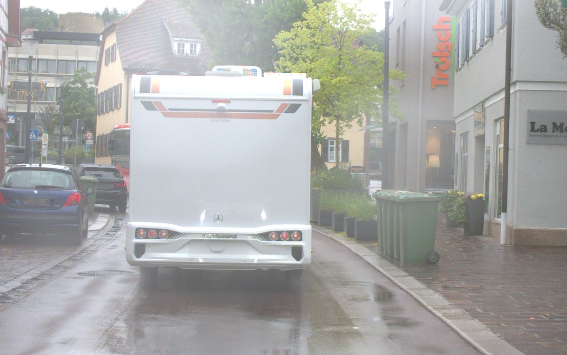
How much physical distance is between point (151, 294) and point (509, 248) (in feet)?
33.4

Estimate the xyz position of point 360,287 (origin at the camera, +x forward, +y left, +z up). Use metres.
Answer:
(14.78, -0.98, -1.40)

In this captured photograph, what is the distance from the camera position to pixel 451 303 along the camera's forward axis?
42.0 feet

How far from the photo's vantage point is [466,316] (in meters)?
11.6

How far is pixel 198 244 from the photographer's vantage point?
44.4ft

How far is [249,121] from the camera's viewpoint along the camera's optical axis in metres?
13.6

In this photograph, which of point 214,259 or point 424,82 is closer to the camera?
point 214,259

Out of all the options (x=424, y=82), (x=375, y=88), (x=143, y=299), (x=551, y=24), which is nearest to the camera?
(x=143, y=299)

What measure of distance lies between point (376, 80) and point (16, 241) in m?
12.6

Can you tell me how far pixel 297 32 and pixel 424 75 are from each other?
27.3ft

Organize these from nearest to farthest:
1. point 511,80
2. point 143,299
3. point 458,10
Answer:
point 143,299 < point 511,80 < point 458,10

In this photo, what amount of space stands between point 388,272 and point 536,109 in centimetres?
631

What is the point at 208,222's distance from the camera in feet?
44.6

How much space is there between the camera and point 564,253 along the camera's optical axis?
21.5 metres

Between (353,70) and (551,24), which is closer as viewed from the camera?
(551,24)

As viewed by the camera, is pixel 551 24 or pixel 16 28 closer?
pixel 551 24

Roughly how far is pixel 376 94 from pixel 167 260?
58.1ft

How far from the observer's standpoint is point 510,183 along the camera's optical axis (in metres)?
24.5

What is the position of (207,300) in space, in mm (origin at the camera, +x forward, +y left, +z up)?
(13499, 888, -1428)

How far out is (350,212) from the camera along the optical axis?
88.3 ft

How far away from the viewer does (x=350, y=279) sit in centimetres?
1557

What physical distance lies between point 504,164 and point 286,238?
40.7 feet

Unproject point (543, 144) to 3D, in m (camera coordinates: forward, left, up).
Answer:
(21.53, -4.84, 0.61)
